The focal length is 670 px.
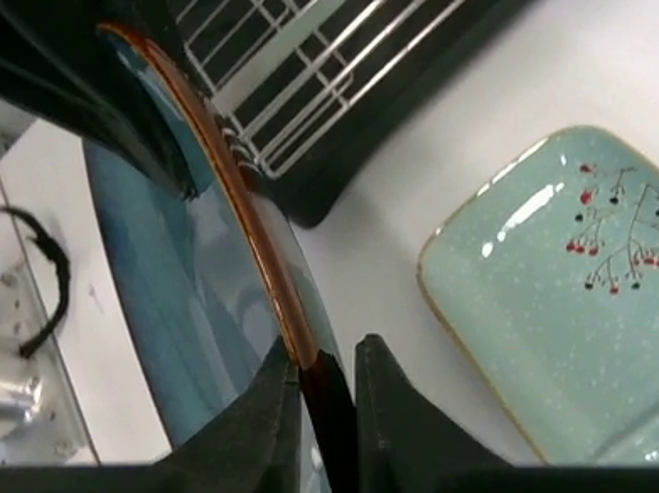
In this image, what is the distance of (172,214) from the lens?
23.6cm

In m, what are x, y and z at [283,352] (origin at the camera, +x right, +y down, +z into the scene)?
(-0.009, 0.021, 0.129)

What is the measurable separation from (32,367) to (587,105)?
1.474ft

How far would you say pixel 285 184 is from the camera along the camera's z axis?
0.407 metres

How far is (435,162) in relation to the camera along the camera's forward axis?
1.374 feet

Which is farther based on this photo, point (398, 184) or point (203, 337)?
point (398, 184)

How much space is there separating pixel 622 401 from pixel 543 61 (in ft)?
0.687

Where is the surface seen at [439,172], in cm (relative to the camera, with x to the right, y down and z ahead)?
(6.9, -4.6, 41.5)

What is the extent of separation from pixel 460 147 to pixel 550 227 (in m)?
0.084

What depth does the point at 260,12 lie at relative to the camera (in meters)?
0.465

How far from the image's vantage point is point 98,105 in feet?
0.660

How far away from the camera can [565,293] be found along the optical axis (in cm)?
34.3

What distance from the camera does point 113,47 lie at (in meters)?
0.187

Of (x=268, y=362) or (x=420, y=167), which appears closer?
(x=268, y=362)

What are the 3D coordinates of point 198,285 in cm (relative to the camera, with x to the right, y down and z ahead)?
(-4.5, 1.3, 22.9)

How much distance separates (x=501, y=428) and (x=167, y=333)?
19.0 cm

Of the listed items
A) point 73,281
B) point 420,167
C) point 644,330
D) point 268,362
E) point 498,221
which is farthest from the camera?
point 73,281

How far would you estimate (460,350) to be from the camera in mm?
348

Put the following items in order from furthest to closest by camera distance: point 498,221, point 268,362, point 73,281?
1. point 73,281
2. point 498,221
3. point 268,362

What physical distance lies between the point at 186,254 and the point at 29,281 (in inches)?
15.88

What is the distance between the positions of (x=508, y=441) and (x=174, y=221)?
21.2 centimetres

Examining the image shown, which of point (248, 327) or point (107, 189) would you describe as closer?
point (248, 327)

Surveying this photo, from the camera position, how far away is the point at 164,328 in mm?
249
